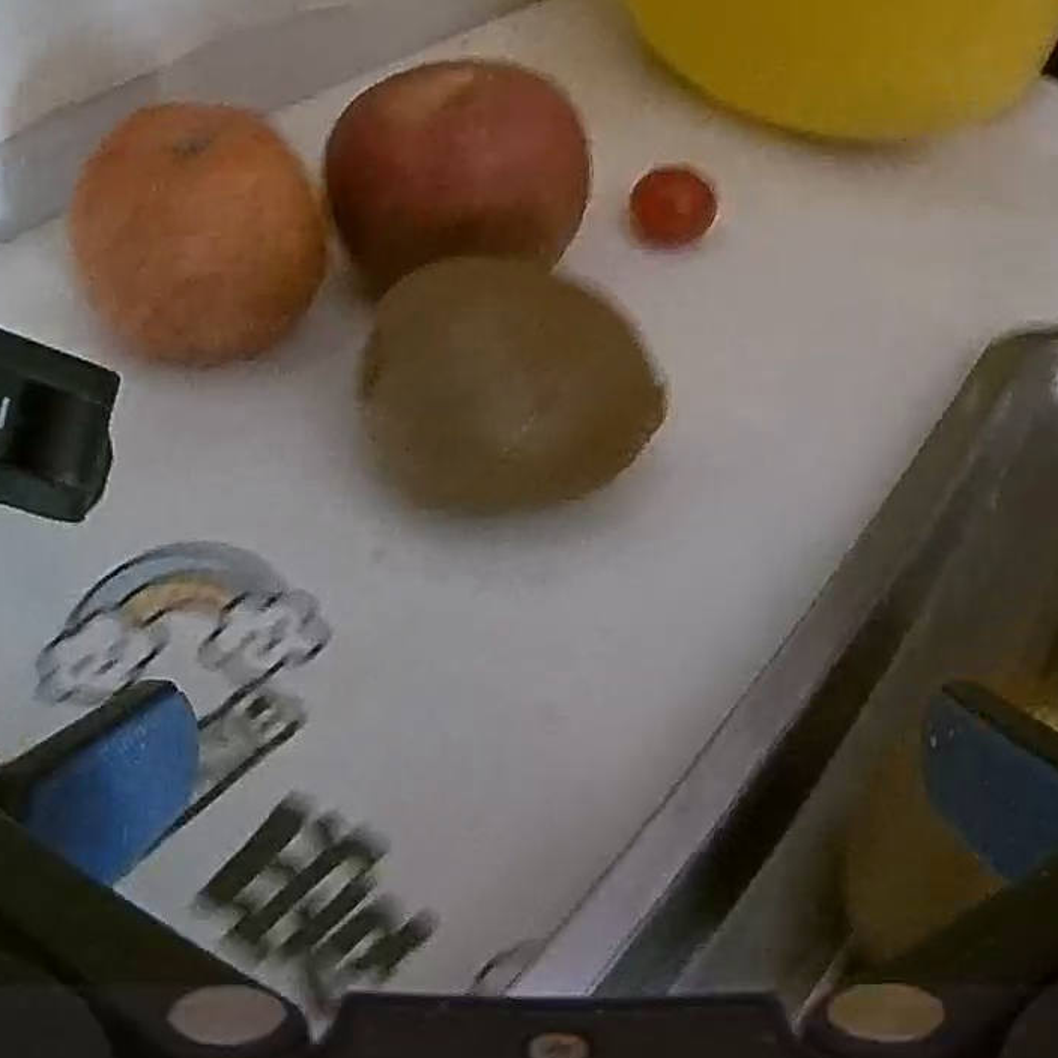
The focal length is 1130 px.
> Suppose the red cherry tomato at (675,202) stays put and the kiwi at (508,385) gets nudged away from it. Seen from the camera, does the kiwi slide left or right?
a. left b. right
a
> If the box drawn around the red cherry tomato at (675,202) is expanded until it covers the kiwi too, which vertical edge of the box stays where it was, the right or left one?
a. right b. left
a
